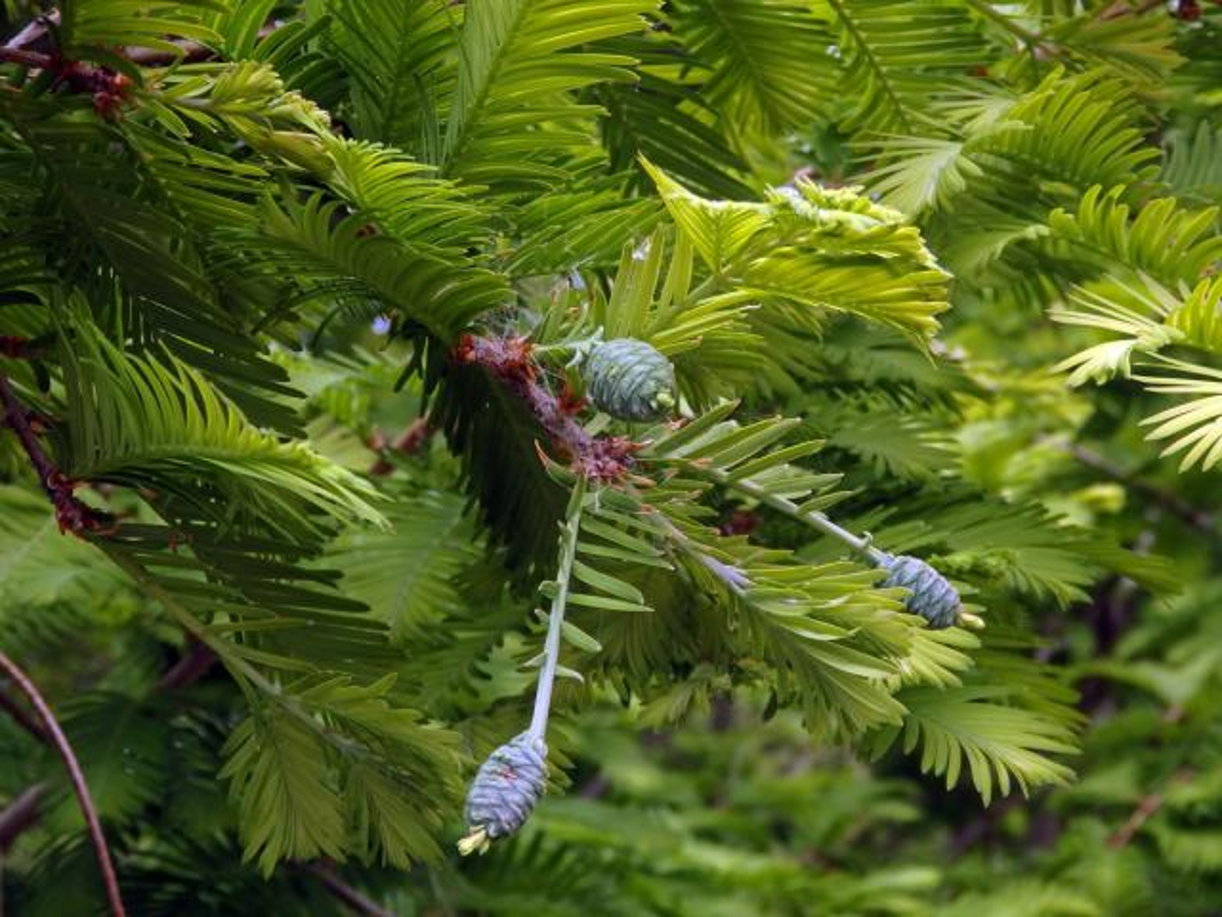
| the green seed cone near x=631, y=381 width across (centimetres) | 1.4 |
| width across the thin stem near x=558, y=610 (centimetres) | 0.2 |
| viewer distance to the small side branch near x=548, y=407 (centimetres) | 43.5 |
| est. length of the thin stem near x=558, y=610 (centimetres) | 4.6 |
